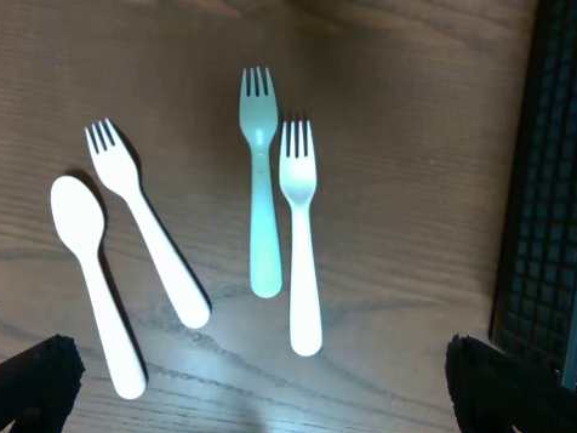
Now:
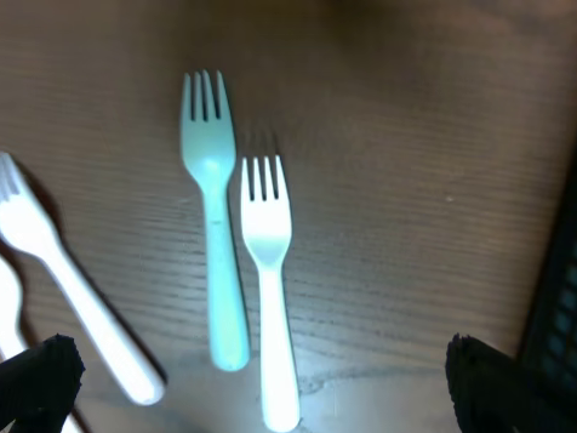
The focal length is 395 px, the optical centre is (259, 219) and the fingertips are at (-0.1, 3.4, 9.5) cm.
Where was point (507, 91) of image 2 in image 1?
[466, 87]
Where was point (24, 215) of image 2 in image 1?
[117, 162]
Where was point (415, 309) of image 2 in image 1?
[411, 250]
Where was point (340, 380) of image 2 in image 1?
[353, 310]
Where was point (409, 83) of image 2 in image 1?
[398, 79]
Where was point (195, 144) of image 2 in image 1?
[249, 114]
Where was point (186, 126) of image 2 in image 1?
[242, 101]
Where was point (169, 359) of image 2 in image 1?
[216, 290]
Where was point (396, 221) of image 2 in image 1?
[394, 178]
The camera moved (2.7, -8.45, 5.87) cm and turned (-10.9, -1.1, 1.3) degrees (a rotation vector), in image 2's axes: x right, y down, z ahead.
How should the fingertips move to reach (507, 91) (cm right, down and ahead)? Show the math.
Same point in image 1: (466, 87)
Lens distortion: small
Corrected for the turn = (466, 87) rotated by (10.9, 1.1, -1.3) degrees = (491, -11)
Disparity in y = -11 - 91 = -102 px
Pixels from centre = -11 - 219 = -230 px
Depth = (focal length * move down - pixels from centre * move ahead) / disparity = (395 * (-8.45) - (-230) * 5.87) / (-102) = (-3337.75 - (-1350.1)) / (-102) = -1987.65 / (-102) = 19.5 cm
Right of the camera: about 12.4 cm
Down from the camera: about -6.4 cm
Offset = (right, down, depth) - fingertips = (12.4, -6.4, 19.5) - (-0.1, 3.4, 9.5) = (12.5, -9.8, 10.0) cm
Between the fingers? no
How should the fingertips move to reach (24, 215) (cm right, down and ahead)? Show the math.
Same point in image 1: (117, 162)
Lens distortion: small
Corrected for the turn = (117, 162) rotated by (10.9, 1.1, -1.3) degrees = (117, 86)
Disparity in y = 86 - 215 = -129 px
Pixels from centre = 86 - 219 = -133 px
Depth = (focal length * move down - pixels from centre * move ahead) / disparity = (395 * (-8.45) - (-133) * 5.87) / (-129) = (-3337.75 - (-780.71)) / (-129) = -2557.04 / (-129) = 19.8 cm
Right of the camera = (x - centre x) * depth / focal length = (24 - 259) * 19.8 / 395 = -11.8 cm
Down from the camera = (y - centre y) * depth / focal length = (215 - 219) * 19.8 / 395 = -0.2 cm
Offset = (right, down, depth) - fingertips = (-11.8, -0.2, 19.8) - (-0.1, 3.4, 9.5) = (-11.7, -3.6, 10.3) cm
Between the fingers? no
